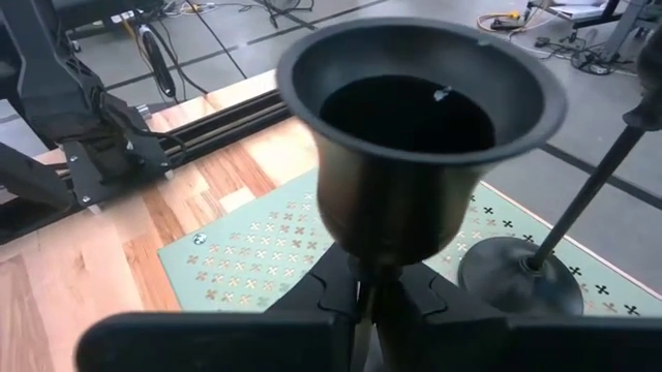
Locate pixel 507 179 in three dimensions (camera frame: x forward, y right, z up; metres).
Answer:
(1.688, 0.883, 0.047)

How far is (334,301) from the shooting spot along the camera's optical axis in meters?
0.062

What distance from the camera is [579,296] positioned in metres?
0.190

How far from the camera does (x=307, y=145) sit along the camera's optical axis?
55.7 cm

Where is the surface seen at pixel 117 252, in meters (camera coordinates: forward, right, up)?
(0.423, -0.272, -0.081)

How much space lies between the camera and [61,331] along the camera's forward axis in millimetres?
355

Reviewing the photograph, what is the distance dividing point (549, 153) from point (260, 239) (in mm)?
2022

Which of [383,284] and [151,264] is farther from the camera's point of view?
[151,264]

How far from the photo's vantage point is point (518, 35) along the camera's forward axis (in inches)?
118.18

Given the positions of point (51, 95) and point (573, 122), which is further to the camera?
point (573, 122)

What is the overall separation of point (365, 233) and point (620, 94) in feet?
9.763

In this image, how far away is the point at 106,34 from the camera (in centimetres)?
341.5

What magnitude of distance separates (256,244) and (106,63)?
138.41 inches

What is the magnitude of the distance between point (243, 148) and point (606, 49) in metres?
3.350

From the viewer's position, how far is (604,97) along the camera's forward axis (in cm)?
221.1

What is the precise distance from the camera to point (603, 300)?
0.650 feet

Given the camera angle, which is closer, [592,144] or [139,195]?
[139,195]
